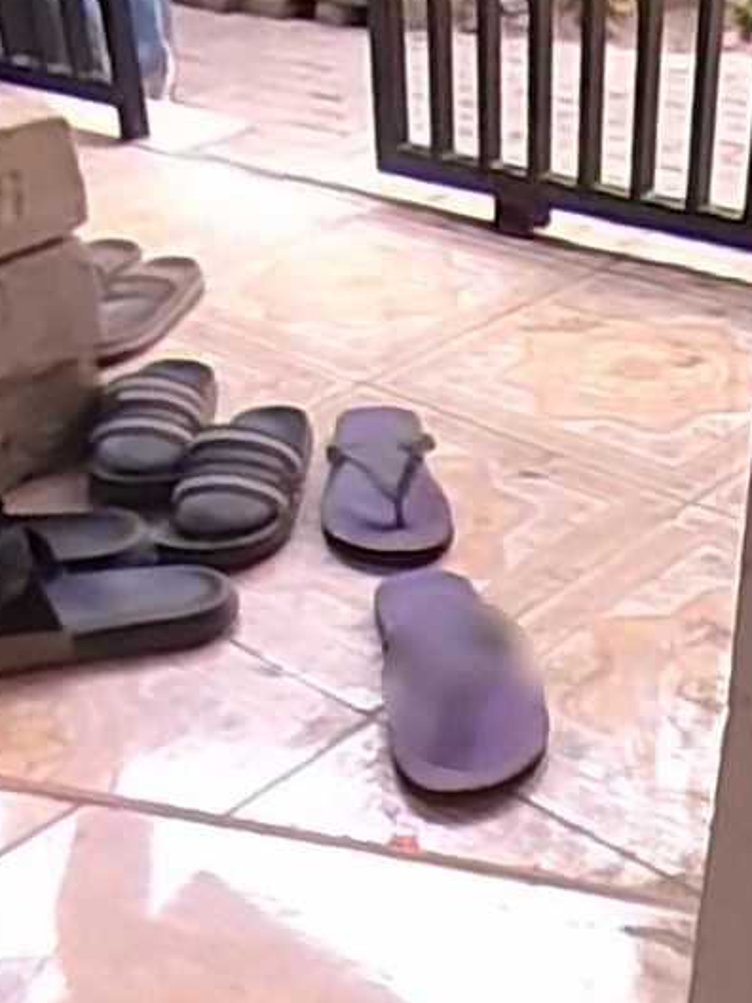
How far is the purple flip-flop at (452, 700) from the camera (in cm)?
106.9
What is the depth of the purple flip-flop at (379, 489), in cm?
132.3
